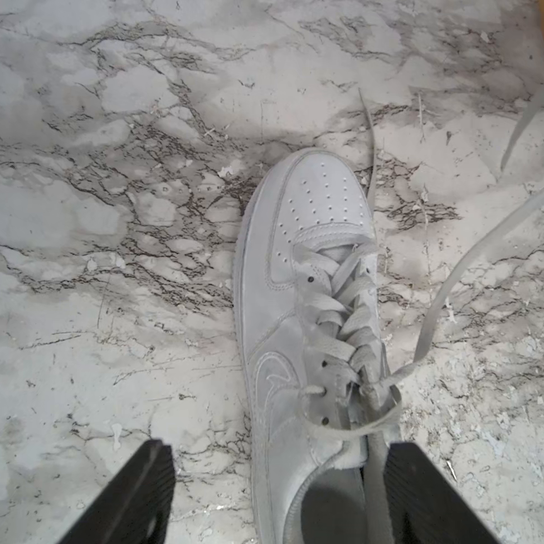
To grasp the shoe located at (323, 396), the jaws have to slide right.
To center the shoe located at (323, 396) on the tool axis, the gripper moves 24mm right and 69mm down.
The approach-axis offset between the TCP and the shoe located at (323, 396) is 82mm.
